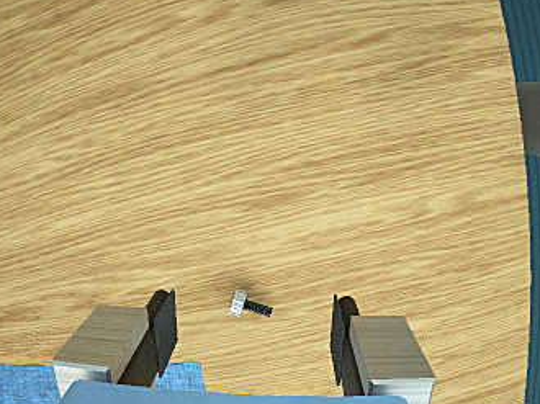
### So which is further, point (223, 331) or point (490, 53)?
Point (223, 331), I'd say.

### i need the depth for the bolt at (246, 305)
(in cm)
I'd say 30.2 cm.

### Give the depth of point (95, 206) relative to the camera. (in cm)
Around 29.9 cm.

### What's the depth to point (301, 354), in cm?
Roughly 32.5 cm from the viewpoint.

### Is the camera more than 40 cm away from point (303, 345)?
no

### Distance of point (185, 107) from the lens, in cm?
28.5 cm.

### Give me the range from the camera to point (9, 179). (in cm)
Approximately 29.4 cm.

